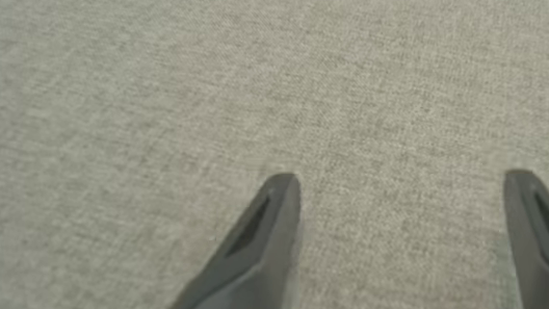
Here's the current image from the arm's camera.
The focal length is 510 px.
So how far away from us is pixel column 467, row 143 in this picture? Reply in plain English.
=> Seen from the camera, pixel column 467, row 143 lies at a depth of 12.5 cm.
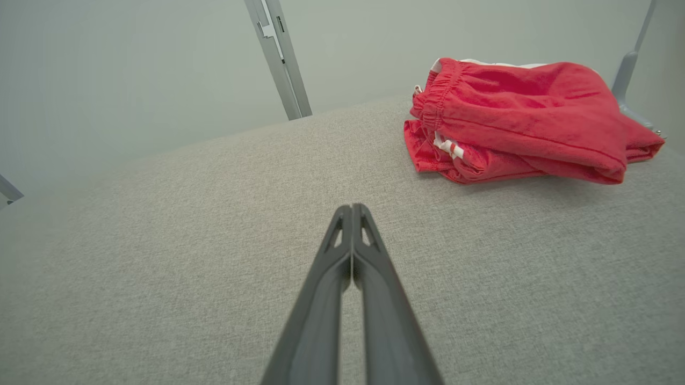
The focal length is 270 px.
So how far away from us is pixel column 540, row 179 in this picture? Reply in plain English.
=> Seen from the camera, pixel column 540, row 179 lies at a depth of 23.1 cm.
